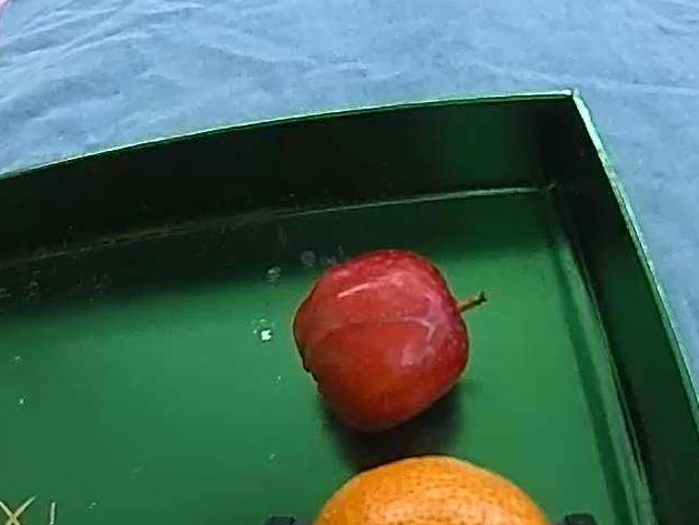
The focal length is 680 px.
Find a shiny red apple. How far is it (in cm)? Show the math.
Position in the image: (377, 329)
Endpoints: (332, 409), (433, 264)
Span in the image = sqrt((433 - 332)**2 + (409 - 264)**2) = 177 px
True span ~ 3.4 cm
Depth = focal length * true span / span in the image = 680 * 3.4 / 177 = 13.1 cm
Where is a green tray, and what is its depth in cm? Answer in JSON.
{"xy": [74, 344], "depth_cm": 16.0}
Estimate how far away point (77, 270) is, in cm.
17.2
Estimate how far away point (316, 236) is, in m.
0.175
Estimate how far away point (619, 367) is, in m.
0.148
